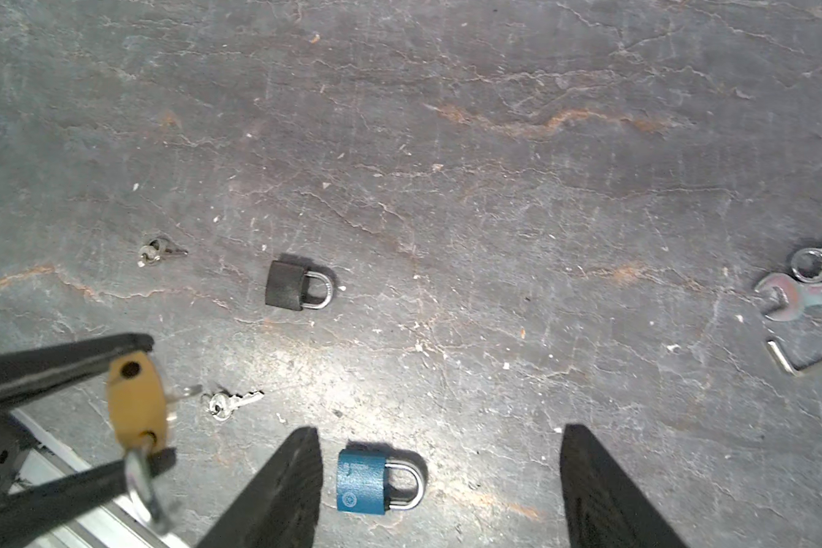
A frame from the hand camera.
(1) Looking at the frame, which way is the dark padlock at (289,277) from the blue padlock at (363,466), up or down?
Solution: Up.
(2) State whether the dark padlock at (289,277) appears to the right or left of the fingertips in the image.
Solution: Left.
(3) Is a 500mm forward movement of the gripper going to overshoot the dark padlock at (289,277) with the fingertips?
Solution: Yep.
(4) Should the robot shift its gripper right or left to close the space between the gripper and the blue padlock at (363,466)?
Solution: Left.
